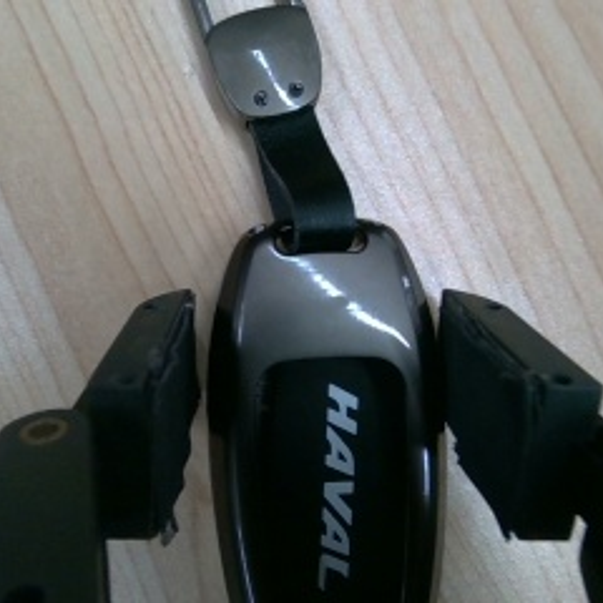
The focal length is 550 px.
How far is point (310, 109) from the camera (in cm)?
10.4
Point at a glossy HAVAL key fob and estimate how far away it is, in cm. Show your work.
Location: (325, 415)
Endpoints: (209, 410), (438, 410)
Size in the image = 438 - 209 = 229 px
Real size ~ 3.6 cm
Distance from the camera = focal length * real size / size in the image = 550 * 3.6 / 229 = 8.6 cm
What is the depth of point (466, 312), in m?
0.084
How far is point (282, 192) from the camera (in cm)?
8.6
